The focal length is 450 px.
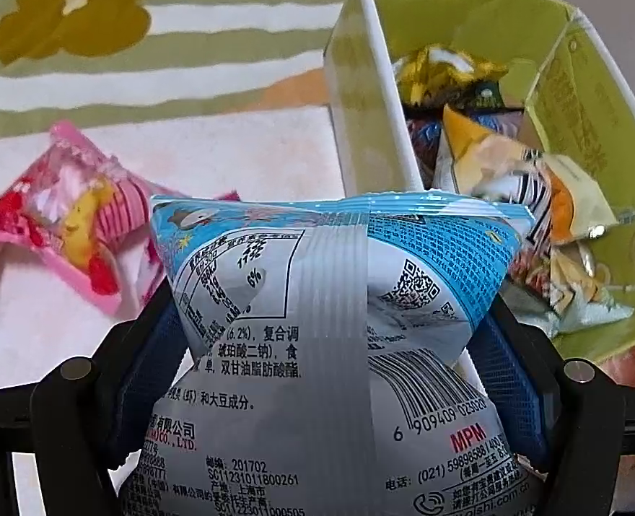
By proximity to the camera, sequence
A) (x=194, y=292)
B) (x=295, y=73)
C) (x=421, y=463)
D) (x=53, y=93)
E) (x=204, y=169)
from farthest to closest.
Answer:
(x=295, y=73)
(x=53, y=93)
(x=204, y=169)
(x=194, y=292)
(x=421, y=463)

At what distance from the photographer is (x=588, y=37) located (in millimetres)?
334

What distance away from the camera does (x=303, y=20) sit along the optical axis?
0.649 meters

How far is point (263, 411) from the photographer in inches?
2.92

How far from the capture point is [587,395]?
68 mm

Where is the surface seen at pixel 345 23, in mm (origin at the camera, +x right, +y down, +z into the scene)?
(21, -174, 299)

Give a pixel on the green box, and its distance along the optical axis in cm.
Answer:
[610, 129], 33.2 cm

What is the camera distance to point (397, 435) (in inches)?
2.89

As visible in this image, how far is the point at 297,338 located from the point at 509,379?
1.70 inches

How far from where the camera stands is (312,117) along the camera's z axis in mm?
367

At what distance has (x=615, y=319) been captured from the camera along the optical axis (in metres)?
0.282

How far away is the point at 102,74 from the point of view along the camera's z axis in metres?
0.512

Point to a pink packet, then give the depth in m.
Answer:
(68, 216), 0.216 m

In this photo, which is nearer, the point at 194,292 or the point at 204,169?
the point at 194,292

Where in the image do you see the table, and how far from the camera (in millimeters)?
(214,136), 333 millimeters

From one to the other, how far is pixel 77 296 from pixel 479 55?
16.18 inches

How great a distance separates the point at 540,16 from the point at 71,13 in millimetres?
639

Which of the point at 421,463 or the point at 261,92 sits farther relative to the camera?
the point at 261,92

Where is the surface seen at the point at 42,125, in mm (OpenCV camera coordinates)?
(-339, -145, 451)

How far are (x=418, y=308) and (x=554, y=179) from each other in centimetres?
29.0
